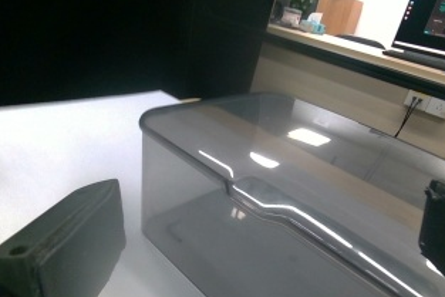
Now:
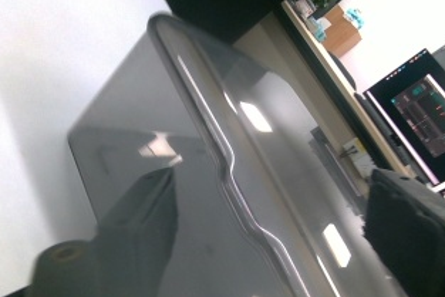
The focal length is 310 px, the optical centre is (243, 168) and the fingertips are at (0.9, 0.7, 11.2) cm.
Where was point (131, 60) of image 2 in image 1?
[146, 154]
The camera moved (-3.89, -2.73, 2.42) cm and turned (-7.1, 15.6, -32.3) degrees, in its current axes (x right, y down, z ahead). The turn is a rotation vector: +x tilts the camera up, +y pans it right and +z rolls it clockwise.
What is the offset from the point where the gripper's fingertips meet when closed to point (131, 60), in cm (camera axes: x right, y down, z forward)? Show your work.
Same point in image 1: (146, 154)
Lens distortion: small
With the camera's turn undone = (146, 154) rotated by (7.1, -15.6, 32.3) degrees = (82, 29)
Shift in x = 82 − 131 = -49 px
Pixels from centre = 82 − 243 = -161 px
Depth = (focal length × move right − pixels from centre × move ahead) / shift = (310 × (-3.89) − (-161) × 2.42) / (-49) = (-1205.9 − (-389.62)) / (-49) = -816.28 / (-49) = 16.7 cm
Right of the camera = (x − centre x) × depth / focal length = (131 − 243) × 16.7 / 310 = -6.0 cm
Down from the camera = (y − centre y) × depth / focal length = (60 − 168) × 16.7 / 310 = -5.8 cm
From the fingertips = (right, down, depth) − fingertips = (-6.0, -5.8, 16.7) − (0.9, 0.7, 11.2) = (-6.9, -6.5, 5.5) cm
Between the fingers? no
